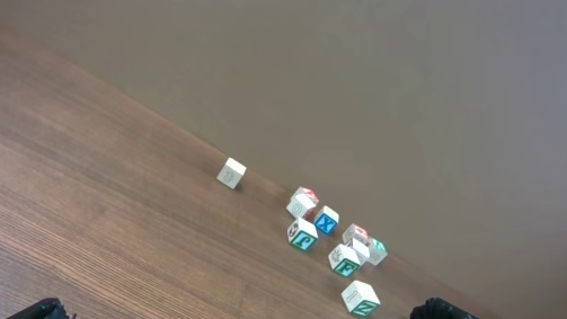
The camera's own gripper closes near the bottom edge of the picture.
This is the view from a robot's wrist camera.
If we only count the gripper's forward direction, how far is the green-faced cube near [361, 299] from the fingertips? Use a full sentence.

Moving straight along its axis, the tool tip reaches the level of the green-faced cube near [361, 299] after 0.275 m.

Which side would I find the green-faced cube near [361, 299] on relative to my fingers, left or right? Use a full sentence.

With respect to the fingers, the green-faced cube near [361, 299] is located on the right.

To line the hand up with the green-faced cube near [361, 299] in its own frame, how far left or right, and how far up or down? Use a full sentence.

To center the green-faced cube near [361, 299] on the tool axis, the gripper moves 0.142 m right and 0.250 m down.

